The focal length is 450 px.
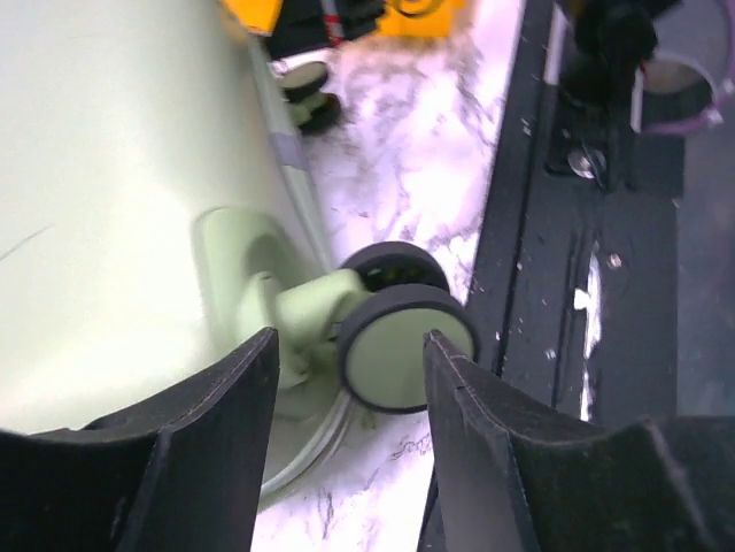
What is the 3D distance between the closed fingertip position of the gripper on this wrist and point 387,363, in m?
0.027

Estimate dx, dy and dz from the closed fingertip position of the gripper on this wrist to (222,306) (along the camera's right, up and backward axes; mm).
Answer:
(-44, 10, -4)

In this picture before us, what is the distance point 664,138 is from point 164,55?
40.4cm

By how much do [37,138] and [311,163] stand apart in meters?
0.290

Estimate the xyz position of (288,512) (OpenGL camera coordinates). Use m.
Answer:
(-0.062, -0.174, -0.338)

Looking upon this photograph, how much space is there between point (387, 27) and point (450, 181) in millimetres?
216

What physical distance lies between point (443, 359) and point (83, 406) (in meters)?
0.120

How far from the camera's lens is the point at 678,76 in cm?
41.7

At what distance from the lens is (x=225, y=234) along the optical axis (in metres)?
0.169

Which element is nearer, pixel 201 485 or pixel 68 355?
pixel 201 485

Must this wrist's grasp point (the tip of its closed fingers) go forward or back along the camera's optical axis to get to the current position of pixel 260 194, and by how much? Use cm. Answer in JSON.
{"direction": "forward", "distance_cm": 5.6}

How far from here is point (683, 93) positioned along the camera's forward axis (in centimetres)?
40.8

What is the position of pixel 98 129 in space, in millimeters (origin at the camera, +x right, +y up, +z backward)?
(-118, 66, -192)

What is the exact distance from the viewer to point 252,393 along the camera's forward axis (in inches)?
4.46

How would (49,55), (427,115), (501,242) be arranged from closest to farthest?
(49,55) → (501,242) → (427,115)

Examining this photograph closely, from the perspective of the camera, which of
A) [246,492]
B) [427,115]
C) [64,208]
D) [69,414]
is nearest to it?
[246,492]

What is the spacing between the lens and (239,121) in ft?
0.737

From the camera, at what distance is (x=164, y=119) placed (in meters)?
0.198

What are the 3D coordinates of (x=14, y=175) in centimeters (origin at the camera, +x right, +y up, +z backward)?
(-14.8, 4.4, -18.5)

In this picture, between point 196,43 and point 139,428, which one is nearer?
point 139,428

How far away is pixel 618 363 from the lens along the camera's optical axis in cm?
33.3

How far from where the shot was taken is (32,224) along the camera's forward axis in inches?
6.92

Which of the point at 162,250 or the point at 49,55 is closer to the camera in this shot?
the point at 162,250

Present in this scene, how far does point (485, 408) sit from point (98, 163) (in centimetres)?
18.5

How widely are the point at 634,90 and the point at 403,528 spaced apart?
1.392 ft

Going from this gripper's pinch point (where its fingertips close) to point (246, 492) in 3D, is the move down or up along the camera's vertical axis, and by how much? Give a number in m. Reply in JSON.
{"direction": "down", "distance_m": 0.032}

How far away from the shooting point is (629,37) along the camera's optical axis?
0.335 meters
